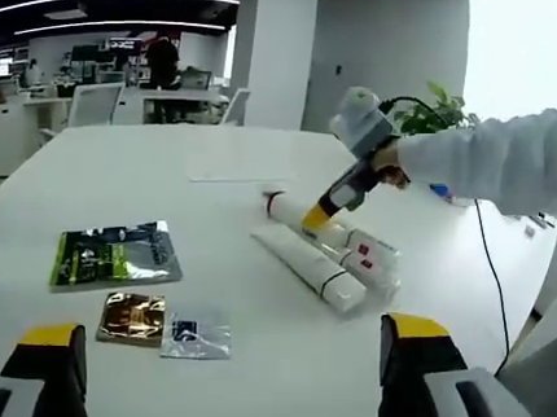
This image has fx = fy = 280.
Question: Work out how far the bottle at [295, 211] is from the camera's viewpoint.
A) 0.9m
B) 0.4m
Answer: B) 0.4m

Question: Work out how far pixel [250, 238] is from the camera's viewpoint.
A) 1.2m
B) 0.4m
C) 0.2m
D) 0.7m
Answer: B) 0.4m

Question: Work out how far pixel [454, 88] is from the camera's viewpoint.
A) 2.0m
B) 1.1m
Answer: A) 2.0m

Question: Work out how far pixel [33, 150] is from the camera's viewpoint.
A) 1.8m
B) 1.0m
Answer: A) 1.8m

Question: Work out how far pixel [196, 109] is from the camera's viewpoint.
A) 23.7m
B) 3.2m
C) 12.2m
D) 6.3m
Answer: B) 3.2m

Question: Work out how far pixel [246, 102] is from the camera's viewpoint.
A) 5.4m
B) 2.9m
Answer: B) 2.9m

